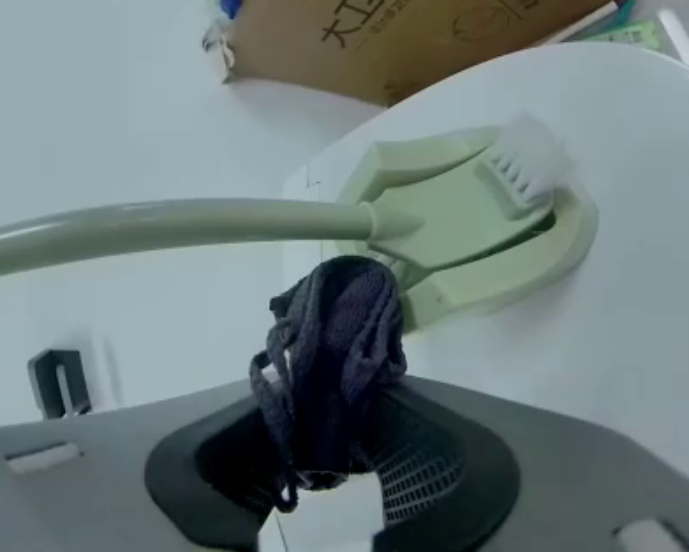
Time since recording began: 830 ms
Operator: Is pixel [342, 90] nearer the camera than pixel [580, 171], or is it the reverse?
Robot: pixel [580, 171]
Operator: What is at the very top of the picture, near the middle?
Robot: It is a brown cardboard box with dark printed characters on it.
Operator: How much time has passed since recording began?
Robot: 830 ms have passed since recording began.
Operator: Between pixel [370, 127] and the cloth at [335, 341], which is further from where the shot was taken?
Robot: pixel [370, 127]
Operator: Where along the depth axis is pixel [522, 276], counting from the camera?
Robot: 4.2 inches
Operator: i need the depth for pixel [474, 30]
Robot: 16.2 inches
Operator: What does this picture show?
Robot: A dark bundle of fabric is held between black gripper jaws, with a pale green long-handled brush in a holder behind it and a cardboard box at the top.
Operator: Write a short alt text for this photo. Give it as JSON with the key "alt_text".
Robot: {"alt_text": "A gripper holding a dark, crumpled piece of fabric near a pale green brush on a white surface"}
